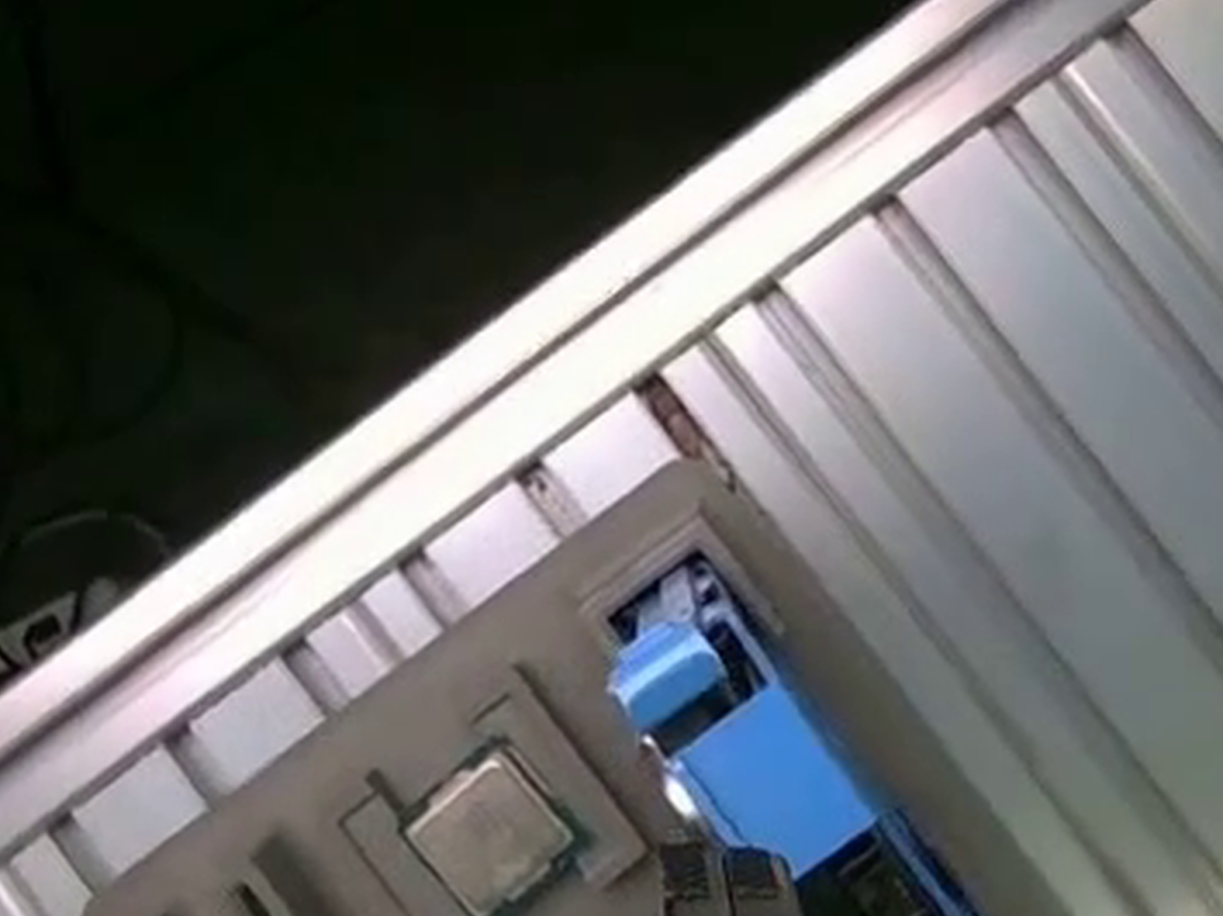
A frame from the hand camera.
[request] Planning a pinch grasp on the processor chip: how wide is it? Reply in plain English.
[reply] Close to 3.4 centimetres.
